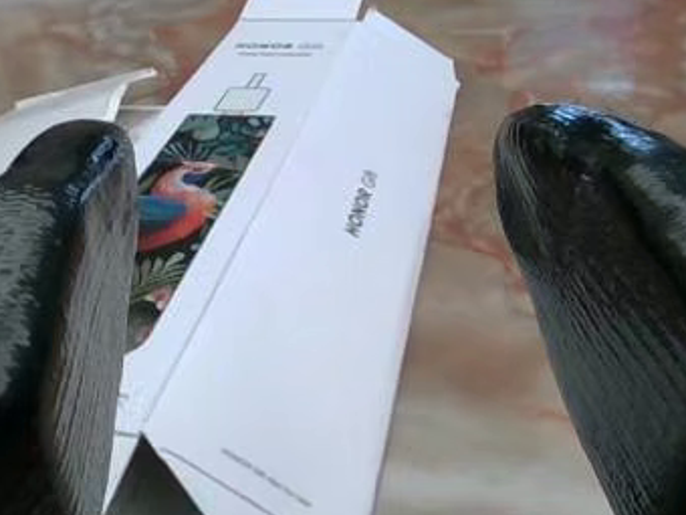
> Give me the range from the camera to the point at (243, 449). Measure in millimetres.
189
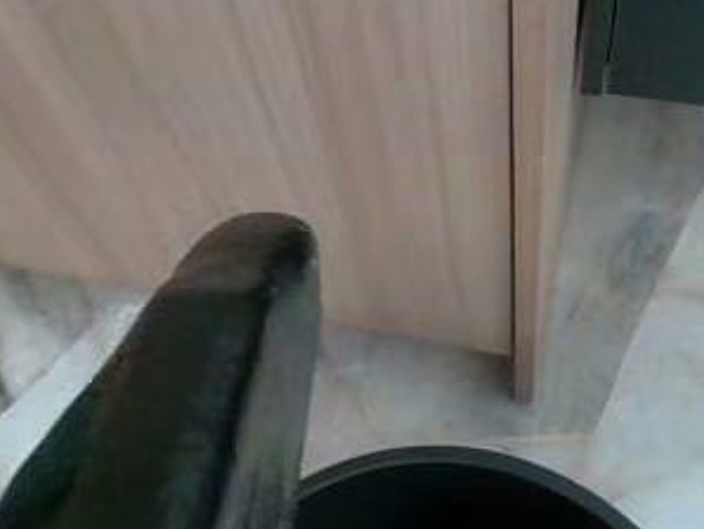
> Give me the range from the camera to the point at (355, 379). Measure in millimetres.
852
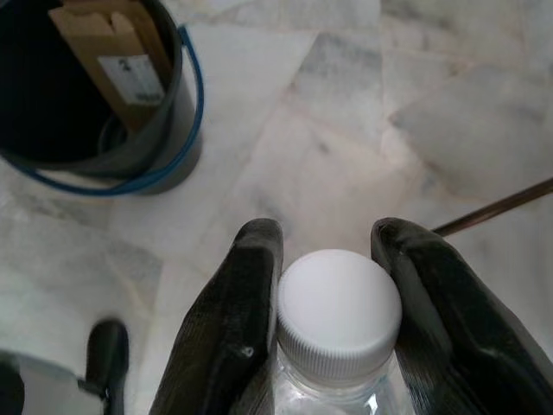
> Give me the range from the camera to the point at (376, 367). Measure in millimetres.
72
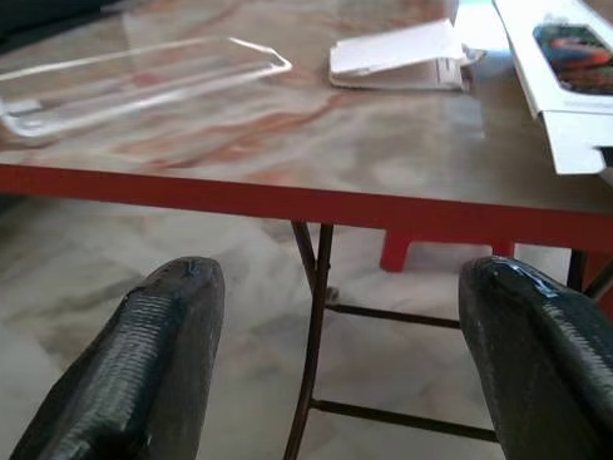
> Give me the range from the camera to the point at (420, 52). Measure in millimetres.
327
